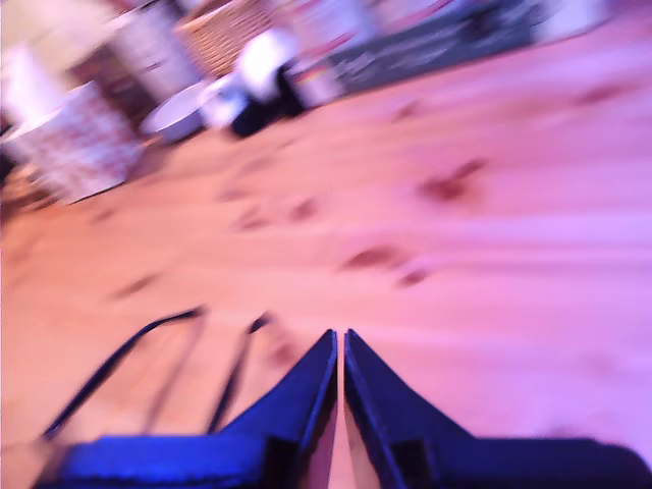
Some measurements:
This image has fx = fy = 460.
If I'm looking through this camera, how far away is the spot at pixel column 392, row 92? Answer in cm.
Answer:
The distance from the camera to the spot at pixel column 392, row 92 is 49.5cm.
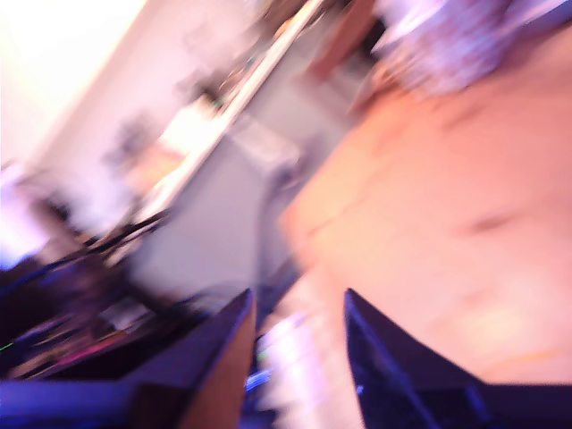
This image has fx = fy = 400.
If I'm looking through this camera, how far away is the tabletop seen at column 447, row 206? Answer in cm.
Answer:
The distance from the camera to the tabletop seen at column 447, row 206 is 49.5cm.
